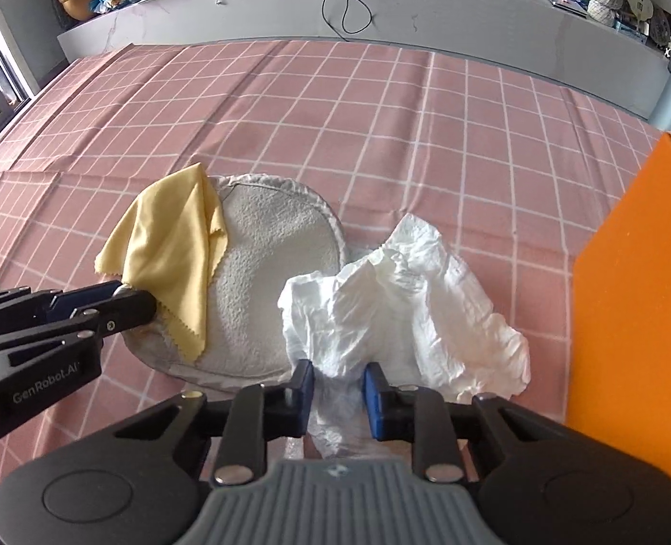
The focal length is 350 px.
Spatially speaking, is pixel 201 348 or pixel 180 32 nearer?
pixel 201 348

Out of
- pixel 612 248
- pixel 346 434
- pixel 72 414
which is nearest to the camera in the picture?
pixel 346 434

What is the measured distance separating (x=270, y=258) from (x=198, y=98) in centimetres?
25.9

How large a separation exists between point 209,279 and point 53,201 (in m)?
0.25

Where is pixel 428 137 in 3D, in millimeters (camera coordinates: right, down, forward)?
(74, -108, 267)

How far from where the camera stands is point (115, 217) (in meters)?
0.25

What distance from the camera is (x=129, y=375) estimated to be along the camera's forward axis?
7.25 inches

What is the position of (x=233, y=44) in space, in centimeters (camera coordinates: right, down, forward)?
(-13.8, -31.0, 40.1)

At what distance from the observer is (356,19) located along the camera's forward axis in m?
1.13

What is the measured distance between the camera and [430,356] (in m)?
0.13

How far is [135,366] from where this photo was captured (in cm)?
18.7

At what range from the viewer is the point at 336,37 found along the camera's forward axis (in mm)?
1225

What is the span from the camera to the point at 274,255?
17.8 centimetres

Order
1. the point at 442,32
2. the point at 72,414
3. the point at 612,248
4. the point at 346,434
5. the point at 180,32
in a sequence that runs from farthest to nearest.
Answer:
the point at 180,32, the point at 442,32, the point at 72,414, the point at 612,248, the point at 346,434

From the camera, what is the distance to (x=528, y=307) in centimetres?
18.9

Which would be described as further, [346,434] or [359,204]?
[359,204]

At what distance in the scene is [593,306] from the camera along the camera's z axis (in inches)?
6.32

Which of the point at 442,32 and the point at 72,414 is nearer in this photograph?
the point at 72,414

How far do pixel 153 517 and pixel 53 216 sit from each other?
1.113 ft

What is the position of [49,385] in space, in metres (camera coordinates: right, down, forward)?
(-0.110, 0.042, 0.100)

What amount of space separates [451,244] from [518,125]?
16.0cm

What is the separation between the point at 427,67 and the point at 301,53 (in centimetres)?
14.5

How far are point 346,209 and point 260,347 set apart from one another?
0.386 feet
